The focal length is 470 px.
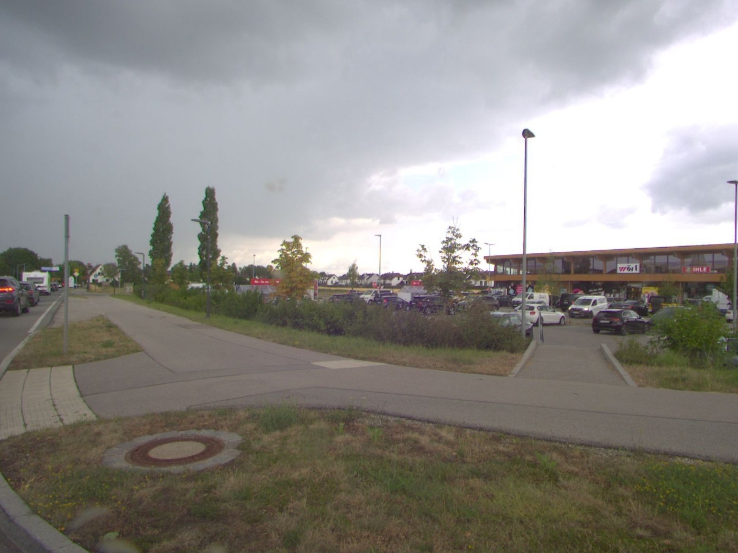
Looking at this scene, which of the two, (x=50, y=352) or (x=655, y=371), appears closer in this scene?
(x=655, y=371)

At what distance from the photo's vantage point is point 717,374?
720 cm

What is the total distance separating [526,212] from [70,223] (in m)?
14.5

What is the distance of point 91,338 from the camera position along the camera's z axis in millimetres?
11749

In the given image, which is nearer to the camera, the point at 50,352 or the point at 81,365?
the point at 81,365

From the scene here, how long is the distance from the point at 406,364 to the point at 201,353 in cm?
417

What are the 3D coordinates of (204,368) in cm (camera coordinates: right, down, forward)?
(-273, 147, 793)

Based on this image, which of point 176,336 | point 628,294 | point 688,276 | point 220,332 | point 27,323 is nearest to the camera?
point 176,336

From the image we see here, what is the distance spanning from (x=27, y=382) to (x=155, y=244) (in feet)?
251

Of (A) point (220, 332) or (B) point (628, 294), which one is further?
(B) point (628, 294)

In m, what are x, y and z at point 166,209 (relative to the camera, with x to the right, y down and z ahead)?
(-32.40, -10.37, 76.86)

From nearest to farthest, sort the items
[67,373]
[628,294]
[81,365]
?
[67,373] → [81,365] → [628,294]

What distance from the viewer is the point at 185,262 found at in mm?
51815

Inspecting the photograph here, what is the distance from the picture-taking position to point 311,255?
2786 cm

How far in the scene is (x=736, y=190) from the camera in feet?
81.9

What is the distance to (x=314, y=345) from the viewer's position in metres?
11.2

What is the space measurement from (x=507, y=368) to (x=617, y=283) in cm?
7275

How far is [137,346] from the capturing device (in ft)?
34.4

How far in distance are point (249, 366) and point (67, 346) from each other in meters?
3.98

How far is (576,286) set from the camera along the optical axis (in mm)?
70197

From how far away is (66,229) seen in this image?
30.5ft

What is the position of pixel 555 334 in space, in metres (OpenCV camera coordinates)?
(10.77, 3.20, 26.60)

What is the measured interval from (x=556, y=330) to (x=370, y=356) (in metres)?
22.8
